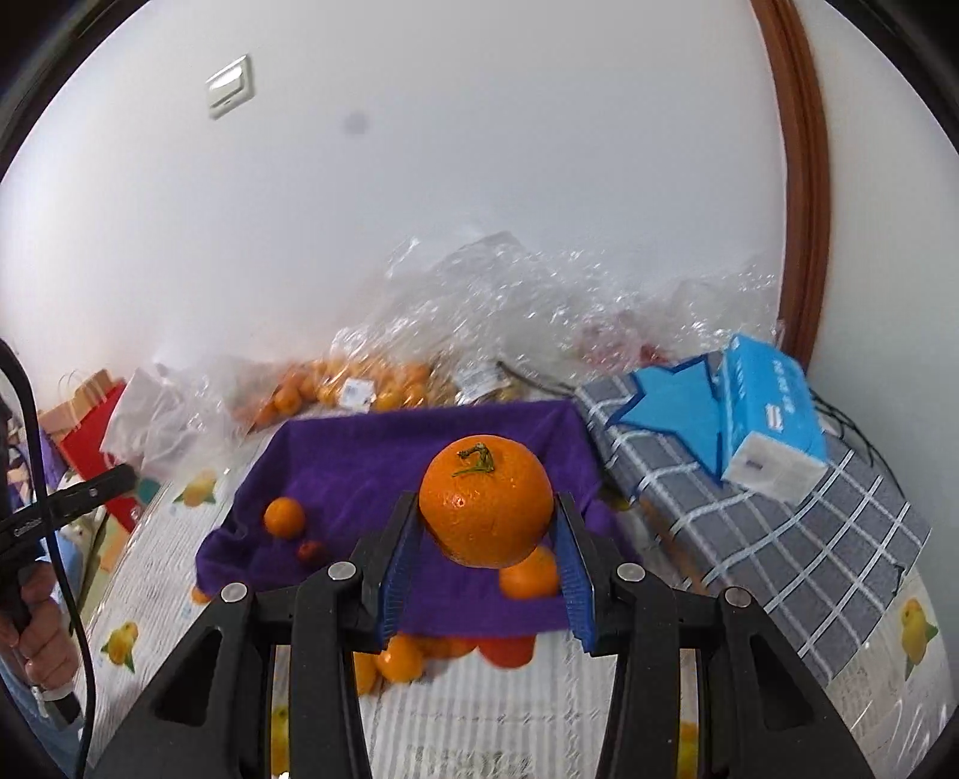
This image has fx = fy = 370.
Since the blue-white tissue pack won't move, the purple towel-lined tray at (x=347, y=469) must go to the right in the image to meet it.
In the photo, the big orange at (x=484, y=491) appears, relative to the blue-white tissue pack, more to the left.
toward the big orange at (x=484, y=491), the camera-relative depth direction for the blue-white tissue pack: closer
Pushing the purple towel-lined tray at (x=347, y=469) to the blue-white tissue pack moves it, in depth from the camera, closer
